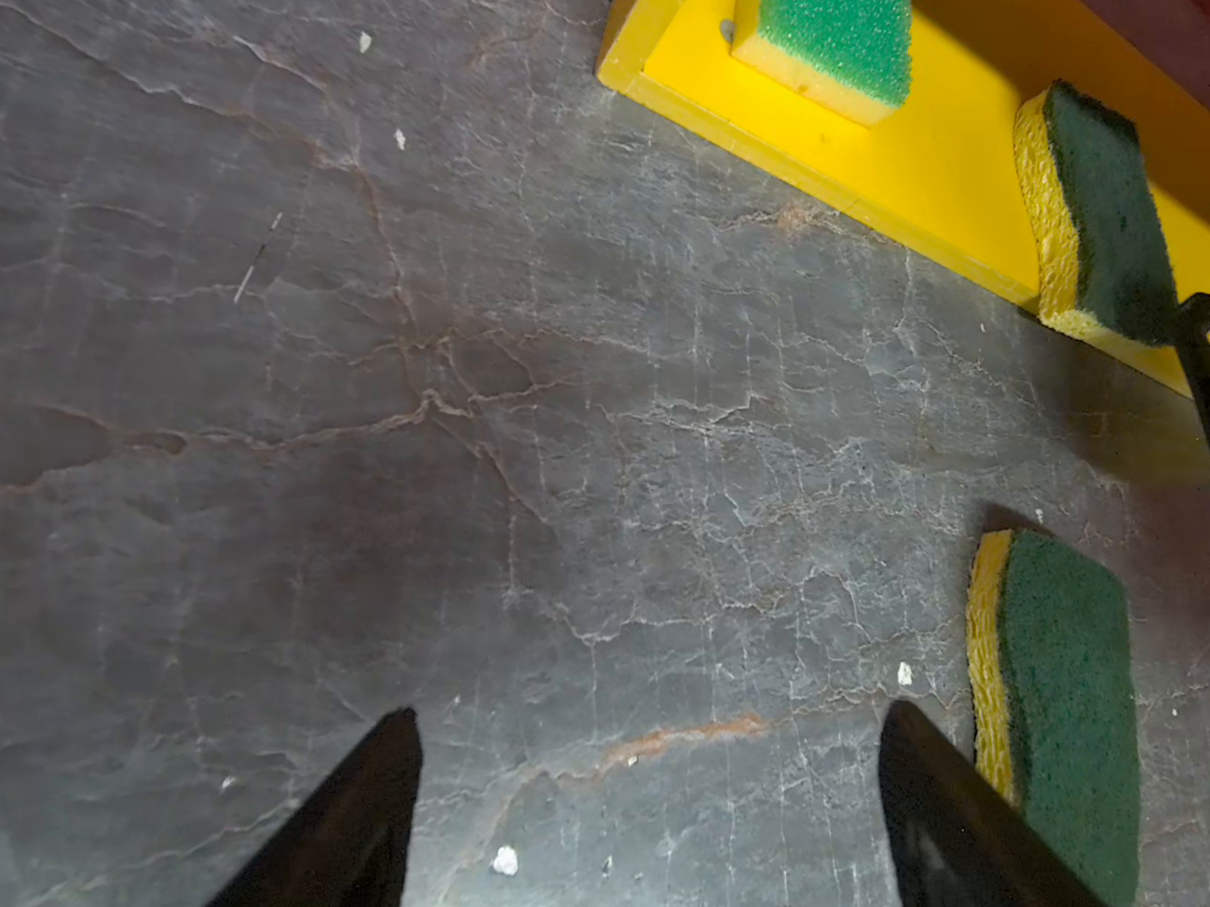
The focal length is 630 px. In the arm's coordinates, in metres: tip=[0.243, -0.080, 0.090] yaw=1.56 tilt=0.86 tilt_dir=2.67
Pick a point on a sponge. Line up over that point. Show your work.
Sponge: pixel (821, 34)
Spot straight below the gripper: (510, 668)
Error right in the picture ≈ 0.092 m
Error up in the picture ≈ 0.195 m
Picture right, in the arm's axes = (cos(yaw), sin(yaw)) = (cos(1.56), sin(1.56)) = (0.011, 1.000)
Picture up, in the arm's axes = (-sin(yaw), cos(yaw)) = (-1.000, 0.011)
Move = error right × picture right + error up × picture up = 0.092 × (0.011, 1.000) + 0.195 × (-1.000, 0.011) = (-0.194, 0.094) m
New position = tip + move = (0.243, -0.080) + (-0.194, 0.094) = (0.049, 0.014) m
Length of the move = √((-0.194)² + 0.094²) = 0.216 m
Lined up before moving (within 0.02 m)? 0.216 ≥ 0.02, so no
